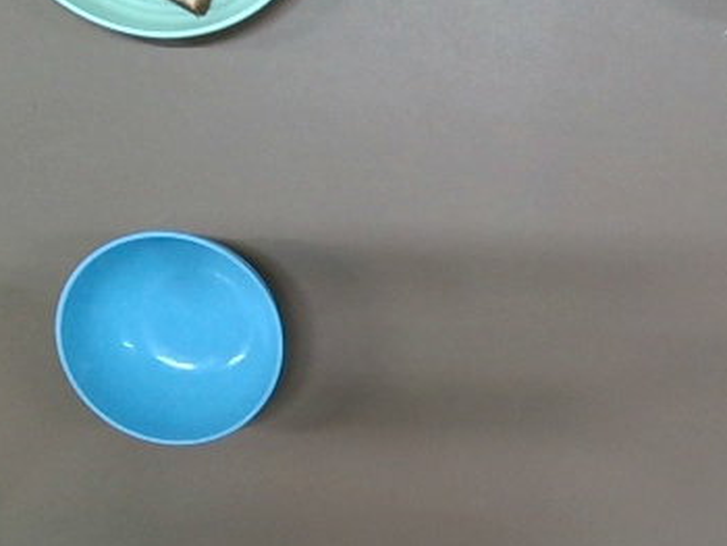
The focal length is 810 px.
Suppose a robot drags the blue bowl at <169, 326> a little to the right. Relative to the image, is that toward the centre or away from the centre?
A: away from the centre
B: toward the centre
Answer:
B
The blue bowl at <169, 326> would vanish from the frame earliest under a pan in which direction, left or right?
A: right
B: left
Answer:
A
